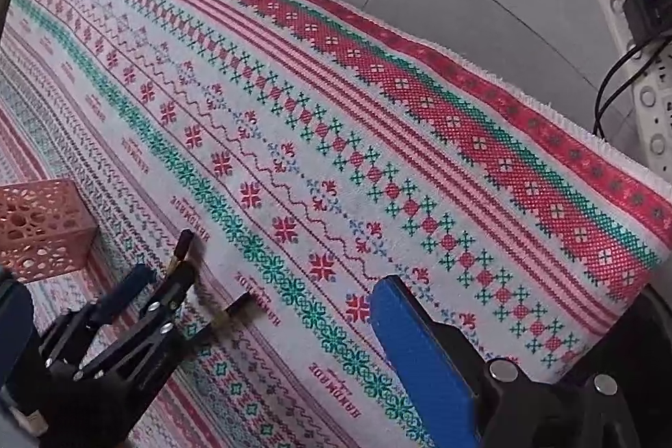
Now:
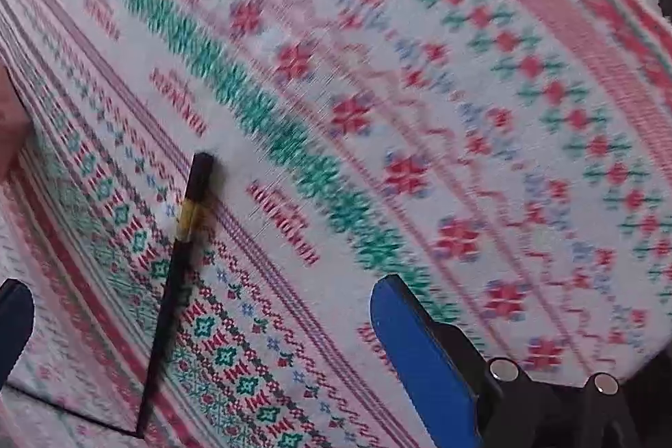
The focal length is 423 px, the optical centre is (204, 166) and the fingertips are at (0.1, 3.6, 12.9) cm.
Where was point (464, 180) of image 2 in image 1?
[357, 270]
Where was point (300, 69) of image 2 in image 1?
[254, 200]
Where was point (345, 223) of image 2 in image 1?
[291, 299]
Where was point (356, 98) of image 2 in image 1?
[287, 218]
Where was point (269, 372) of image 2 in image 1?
[263, 399]
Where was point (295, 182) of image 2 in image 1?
[261, 272]
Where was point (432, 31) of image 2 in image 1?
[327, 172]
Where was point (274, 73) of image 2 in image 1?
[241, 202]
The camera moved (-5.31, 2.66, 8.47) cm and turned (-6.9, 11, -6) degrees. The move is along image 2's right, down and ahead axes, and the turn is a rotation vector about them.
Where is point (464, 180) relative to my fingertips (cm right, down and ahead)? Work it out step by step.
Match in image 1: (357, 270)
Lens distortion: too large to triangulate
Depth by eye ≈ 11.8 cm
Right of the camera ≈ 8.4 cm
Down from the camera ≈ 0.5 cm
From the fingertips = (right, down, depth) - fingertips = (8.4, 0.5, 11.8) - (0.1, 3.6, 12.9) = (8.3, -3.1, -1.1) cm
Would the fingertips close on that exact spot? no
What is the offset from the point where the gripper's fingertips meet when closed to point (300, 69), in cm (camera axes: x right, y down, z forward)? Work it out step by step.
Match in image 1: (254, 200)
Lens distortion: small
Without the rotation = (254, 200) rotated by (6.9, -11, 6) degrees = (171, 150)
Shift in x = 171 - 300 = -129 px
Pixels from centre = 171 - 204 = -33 px
Depth = (focal length * move right - pixels from centre * move ahead) / shift = (423 * (-5.31) - (-33) * 8.47) / (-129) = (-2246.13 - (-279.51)) / (-129) = -1966.62 / (-129) = 15.2 cm
Right of the camera ≈ 3.6 cm
Down from the camera ≈ -3.6 cm
From the fingertips = (right, down, depth) - fingertips = (3.6, -3.6, 15.2) - (0.1, 3.6, 12.9) = (3.5, -7.2, 2.3) cm
Would the fingertips close on that exact spot? no
